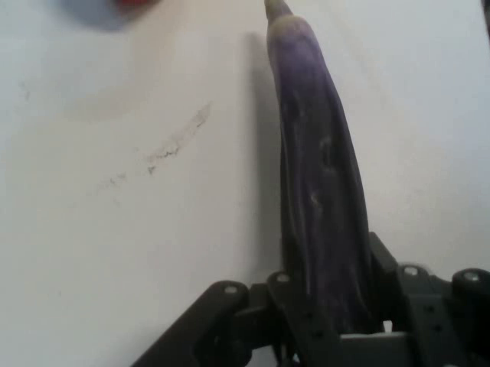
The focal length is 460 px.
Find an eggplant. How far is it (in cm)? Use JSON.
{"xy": [325, 236], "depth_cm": 15.8}
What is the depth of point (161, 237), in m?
0.241
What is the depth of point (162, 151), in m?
0.252
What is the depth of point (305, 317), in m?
0.110
